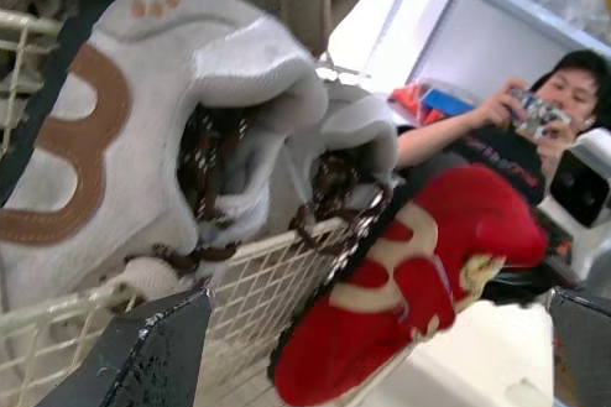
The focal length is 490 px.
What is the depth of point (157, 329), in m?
0.076
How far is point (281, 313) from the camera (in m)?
0.278
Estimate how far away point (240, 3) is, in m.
0.148
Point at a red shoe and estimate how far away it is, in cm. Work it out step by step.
Pixel: (466, 227)
Opposite edges: (271, 375), (519, 197)
Size in pixels = sqrt((519 - 271)^2 + (375 - 197)^2) = 305 px
Physical size ≈ 16.1 cm
Distance from the camera = focal length * physical size / size in pixels = 490 * 16.1 / 305 = 25.9 cm
